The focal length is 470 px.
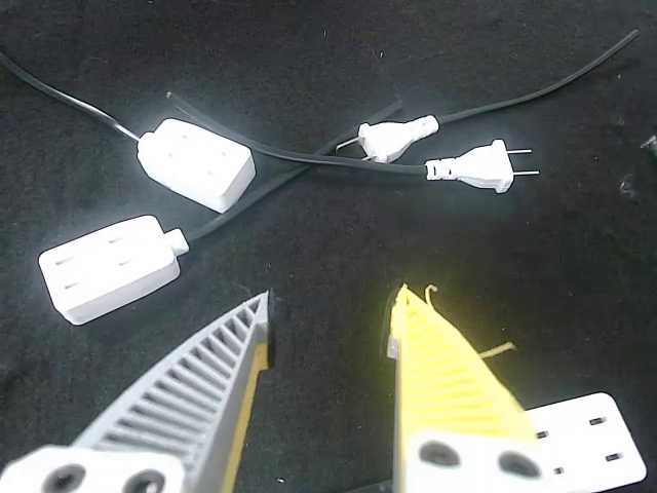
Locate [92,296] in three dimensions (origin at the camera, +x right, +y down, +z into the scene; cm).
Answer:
(-8.7, 2.2, 18.3)

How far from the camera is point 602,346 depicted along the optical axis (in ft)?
0.624

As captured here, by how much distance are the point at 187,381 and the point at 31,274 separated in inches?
5.84

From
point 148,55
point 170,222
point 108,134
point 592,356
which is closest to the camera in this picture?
point 592,356

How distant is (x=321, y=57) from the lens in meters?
0.267

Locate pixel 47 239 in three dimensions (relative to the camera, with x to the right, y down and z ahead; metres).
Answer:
(-0.123, 0.001, 0.215)

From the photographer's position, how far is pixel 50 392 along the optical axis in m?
0.185

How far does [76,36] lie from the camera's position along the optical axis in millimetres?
278

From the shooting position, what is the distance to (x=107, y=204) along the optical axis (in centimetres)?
22.3

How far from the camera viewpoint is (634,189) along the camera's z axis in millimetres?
223

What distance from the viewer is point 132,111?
250 millimetres

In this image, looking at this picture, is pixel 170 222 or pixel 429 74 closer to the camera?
pixel 170 222

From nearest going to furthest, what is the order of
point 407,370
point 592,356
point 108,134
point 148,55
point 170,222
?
point 407,370 → point 592,356 → point 170,222 → point 108,134 → point 148,55

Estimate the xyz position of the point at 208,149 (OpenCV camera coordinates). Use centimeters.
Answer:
(-5.0, -4.1, 21.5)

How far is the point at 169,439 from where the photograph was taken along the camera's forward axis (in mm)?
82

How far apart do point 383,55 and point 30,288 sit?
21.4 cm

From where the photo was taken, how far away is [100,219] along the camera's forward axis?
22.0 centimetres

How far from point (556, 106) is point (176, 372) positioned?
0.236m

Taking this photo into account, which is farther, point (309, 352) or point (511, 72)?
point (511, 72)

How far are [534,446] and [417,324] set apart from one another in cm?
4.5

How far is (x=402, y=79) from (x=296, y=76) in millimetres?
59

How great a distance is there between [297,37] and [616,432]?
0.245 meters

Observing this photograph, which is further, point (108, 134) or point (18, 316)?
point (108, 134)
